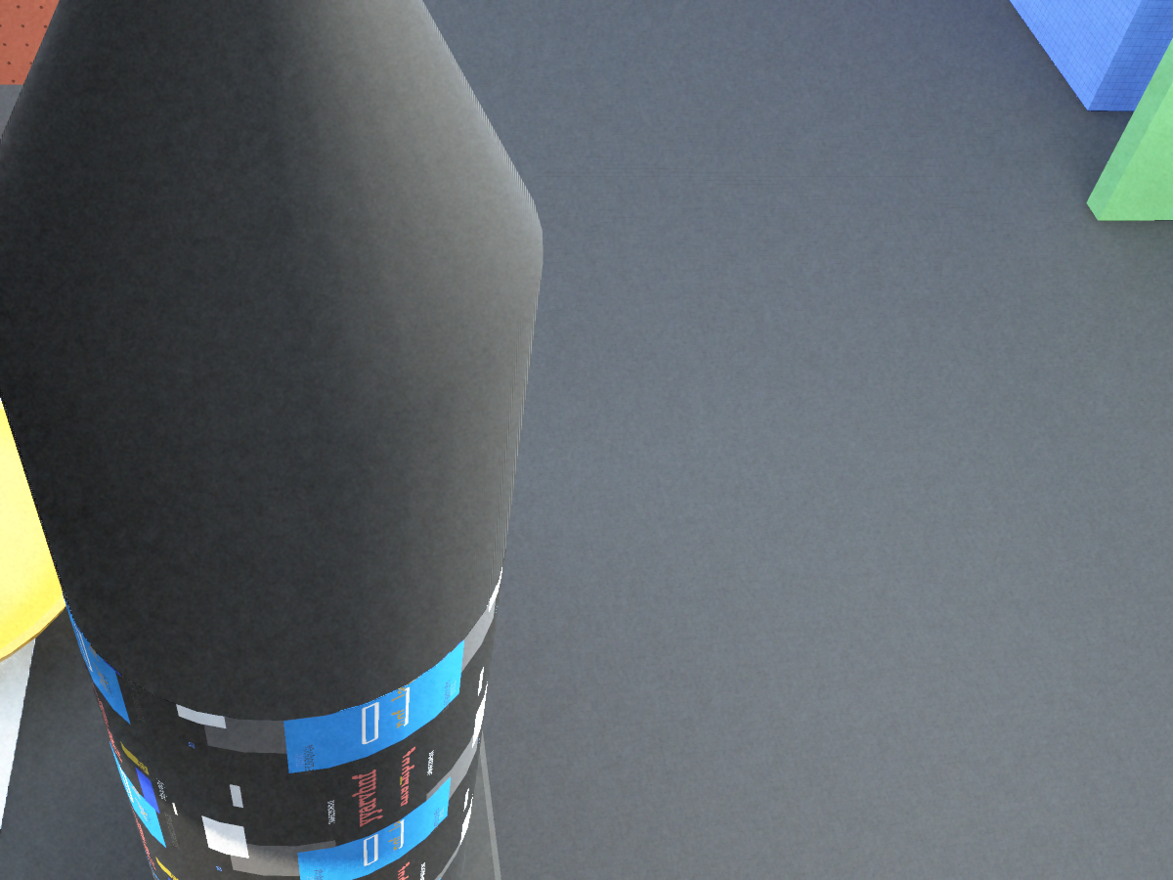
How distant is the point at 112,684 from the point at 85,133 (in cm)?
11.8

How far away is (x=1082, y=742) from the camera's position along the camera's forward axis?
121.8 centimetres

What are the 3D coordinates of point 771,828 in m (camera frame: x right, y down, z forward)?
(0.163, 0.342, 1.119)

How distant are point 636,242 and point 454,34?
1.684 ft

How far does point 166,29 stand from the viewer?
153mm

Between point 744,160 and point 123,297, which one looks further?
point 744,160

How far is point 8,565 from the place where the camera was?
0.416 metres

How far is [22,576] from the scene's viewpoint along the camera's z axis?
41.4 cm

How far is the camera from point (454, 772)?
28.9 centimetres

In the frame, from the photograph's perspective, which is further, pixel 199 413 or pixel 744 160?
pixel 744 160

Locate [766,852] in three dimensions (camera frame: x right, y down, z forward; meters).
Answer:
(0.157, 0.358, 1.104)

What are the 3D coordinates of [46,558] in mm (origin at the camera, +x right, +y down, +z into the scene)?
(-177, 39, 417)

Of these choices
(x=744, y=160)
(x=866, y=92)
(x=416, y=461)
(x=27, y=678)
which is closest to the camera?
(x=416, y=461)

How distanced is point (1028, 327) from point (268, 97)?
62.31 inches

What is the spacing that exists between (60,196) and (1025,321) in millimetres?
1593

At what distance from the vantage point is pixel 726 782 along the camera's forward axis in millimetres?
1143

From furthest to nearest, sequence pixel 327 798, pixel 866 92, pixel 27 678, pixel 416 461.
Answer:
pixel 866 92
pixel 27 678
pixel 327 798
pixel 416 461

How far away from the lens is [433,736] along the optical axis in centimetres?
26.2

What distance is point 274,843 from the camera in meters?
0.267

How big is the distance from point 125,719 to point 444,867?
112 millimetres

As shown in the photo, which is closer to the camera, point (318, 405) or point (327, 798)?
point (318, 405)

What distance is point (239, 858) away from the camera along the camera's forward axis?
274mm

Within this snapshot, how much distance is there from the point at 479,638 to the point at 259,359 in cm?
10.4
